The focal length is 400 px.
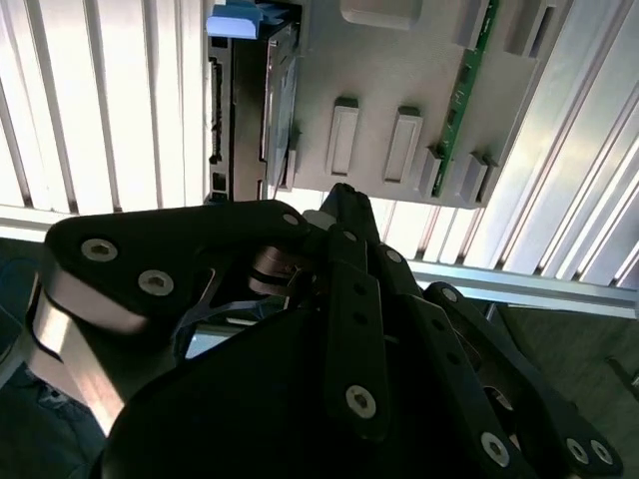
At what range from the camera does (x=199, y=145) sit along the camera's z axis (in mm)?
319

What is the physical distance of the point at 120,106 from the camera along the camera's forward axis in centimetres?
30.3

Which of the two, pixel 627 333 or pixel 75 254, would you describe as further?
pixel 627 333

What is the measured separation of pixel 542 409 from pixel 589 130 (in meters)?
0.297

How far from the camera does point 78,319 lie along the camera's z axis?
7.5 cm

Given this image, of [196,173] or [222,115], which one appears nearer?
[222,115]

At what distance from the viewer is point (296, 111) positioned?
0.293 metres

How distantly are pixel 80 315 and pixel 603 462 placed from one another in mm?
109

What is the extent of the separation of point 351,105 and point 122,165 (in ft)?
0.647

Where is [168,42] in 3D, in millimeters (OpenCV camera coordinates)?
(-107, -139, 278)

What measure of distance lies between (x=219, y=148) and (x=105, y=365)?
10.6 centimetres

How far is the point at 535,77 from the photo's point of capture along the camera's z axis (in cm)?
28.6

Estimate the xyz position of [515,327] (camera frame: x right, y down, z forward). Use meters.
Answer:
(0.575, 0.264, 1.144)

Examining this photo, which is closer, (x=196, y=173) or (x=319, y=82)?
(x=319, y=82)

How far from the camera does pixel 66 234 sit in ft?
0.252

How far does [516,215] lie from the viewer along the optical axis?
347 mm

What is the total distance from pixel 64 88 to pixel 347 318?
31.9 cm

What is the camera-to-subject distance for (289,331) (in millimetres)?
83

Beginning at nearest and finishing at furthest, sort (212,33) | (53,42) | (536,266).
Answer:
(212,33), (53,42), (536,266)

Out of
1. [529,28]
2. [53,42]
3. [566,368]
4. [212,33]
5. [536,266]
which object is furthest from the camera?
[566,368]

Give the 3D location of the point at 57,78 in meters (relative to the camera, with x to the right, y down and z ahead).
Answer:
(-0.196, -0.119, 0.293)

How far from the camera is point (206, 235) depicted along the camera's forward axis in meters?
0.094

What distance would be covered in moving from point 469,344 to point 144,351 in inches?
3.25
